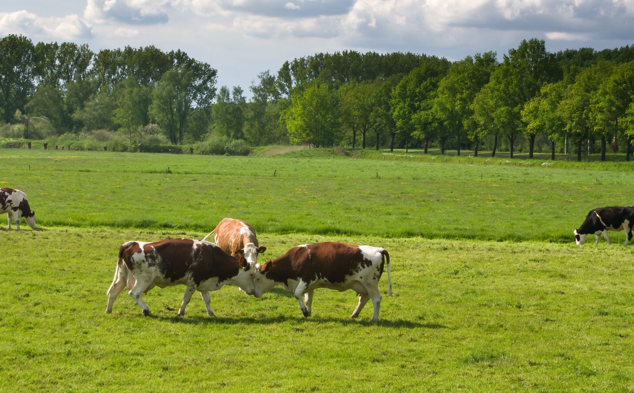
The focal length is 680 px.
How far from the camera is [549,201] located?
133 feet

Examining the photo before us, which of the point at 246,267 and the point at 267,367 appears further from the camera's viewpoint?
the point at 246,267

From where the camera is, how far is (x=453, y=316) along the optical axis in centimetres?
1434

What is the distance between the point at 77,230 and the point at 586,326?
18.6 metres

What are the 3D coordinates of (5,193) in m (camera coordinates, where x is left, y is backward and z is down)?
(11.63, -25.26, -0.10)

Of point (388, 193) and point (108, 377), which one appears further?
point (388, 193)

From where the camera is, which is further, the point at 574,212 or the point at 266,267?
the point at 574,212

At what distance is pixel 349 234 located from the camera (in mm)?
27069

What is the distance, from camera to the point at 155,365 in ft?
34.8

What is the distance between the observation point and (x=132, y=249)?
1376 centimetres

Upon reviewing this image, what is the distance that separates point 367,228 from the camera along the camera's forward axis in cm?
2786

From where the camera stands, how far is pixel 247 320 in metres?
13.8

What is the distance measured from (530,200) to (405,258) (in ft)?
73.0

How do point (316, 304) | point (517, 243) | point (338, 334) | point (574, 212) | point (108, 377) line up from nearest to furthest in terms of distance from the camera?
point (108, 377) < point (338, 334) < point (316, 304) < point (517, 243) < point (574, 212)

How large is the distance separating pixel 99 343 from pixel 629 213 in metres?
21.2

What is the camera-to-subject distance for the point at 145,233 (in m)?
24.7

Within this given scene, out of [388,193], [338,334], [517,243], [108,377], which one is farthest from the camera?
[388,193]

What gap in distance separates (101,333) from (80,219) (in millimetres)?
17224

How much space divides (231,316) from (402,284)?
17.0 feet

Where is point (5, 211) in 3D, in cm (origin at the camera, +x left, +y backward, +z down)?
(1166, -2528, 56)

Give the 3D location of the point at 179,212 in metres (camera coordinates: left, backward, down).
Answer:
(6.24, -30.73, 0.74)

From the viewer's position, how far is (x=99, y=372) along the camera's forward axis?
1026 cm

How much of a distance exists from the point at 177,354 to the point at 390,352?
11.8ft
